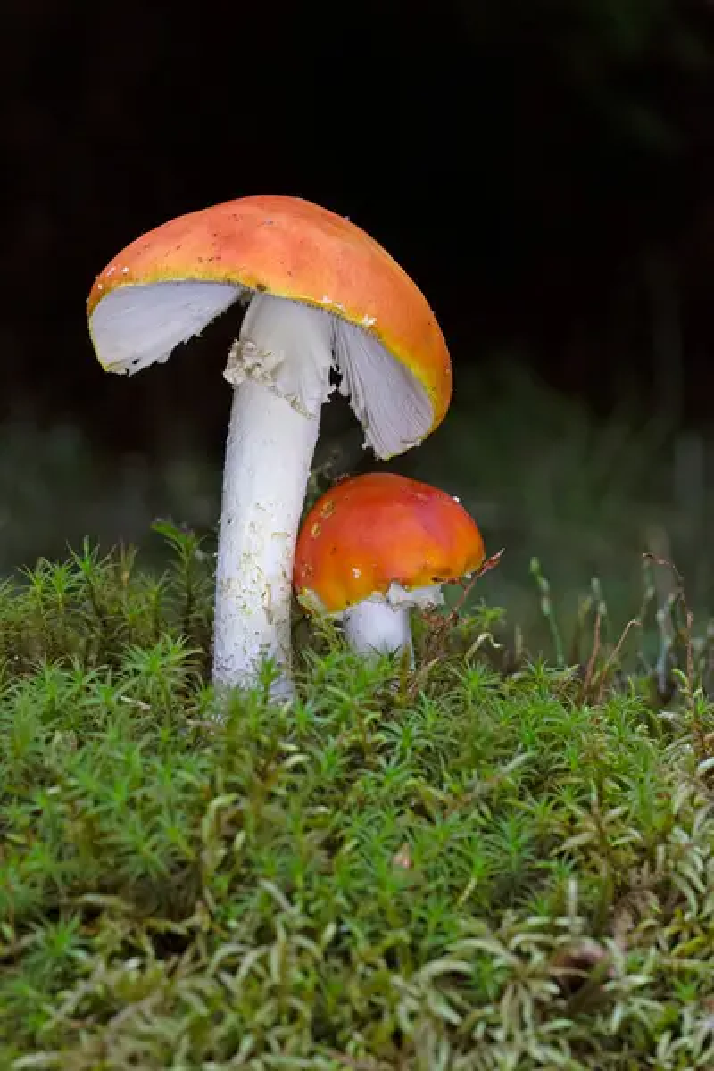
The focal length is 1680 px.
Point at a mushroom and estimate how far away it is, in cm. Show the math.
Location: (277, 375)
Edge pixels: (270, 197), (284, 693)
Size in pixels = sqrt((284 - 270)^2 + (693 - 197)^2) = 496 px
Physical size ≈ 13.5 cm
Depth = focal length * physical size / size in pixels = 1680 * 13.5 / 496 = 45.7 cm
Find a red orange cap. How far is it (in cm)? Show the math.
Location: (277, 270)
Edge pixels: (109, 263), (431, 309)
Size in pixels = sqrt((431 - 109)^2 + (309 - 263)^2) = 325 px
Physical size ≈ 7.9 cm
Depth = focal length * physical size / size in pixels = 1680 * 7.9 / 325 = 40.8 cm
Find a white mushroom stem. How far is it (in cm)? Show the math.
Location: (268, 484)
Edge pixels: (243, 684), (286, 302)
Size in pixels = sqrt((286 - 243)^2 + (684 - 302)^2) = 384 px
Physical size ≈ 10.5 cm
Depth = focal length * physical size / size in pixels = 1680 * 10.5 / 384 = 45.9 cm
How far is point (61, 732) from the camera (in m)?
0.405
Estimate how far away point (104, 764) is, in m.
0.386
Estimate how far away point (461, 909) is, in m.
0.369
